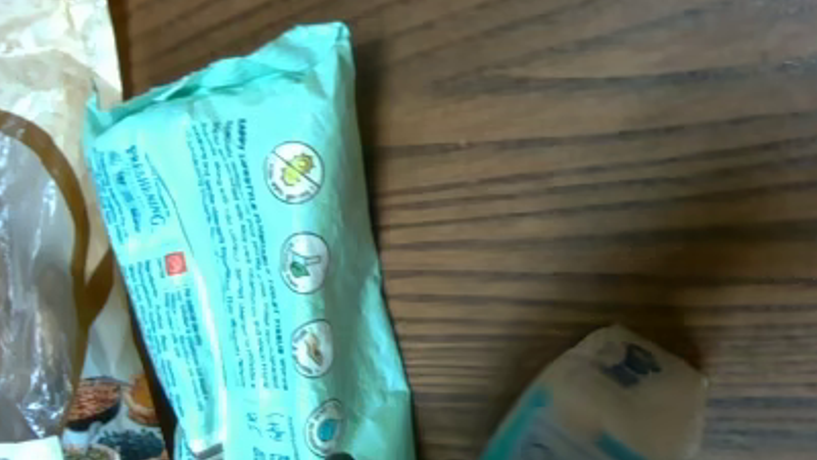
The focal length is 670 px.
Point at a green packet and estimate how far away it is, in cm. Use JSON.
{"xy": [225, 160], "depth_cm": 14.4}
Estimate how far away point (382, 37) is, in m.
0.16
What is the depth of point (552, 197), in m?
0.14
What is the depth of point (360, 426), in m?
0.16
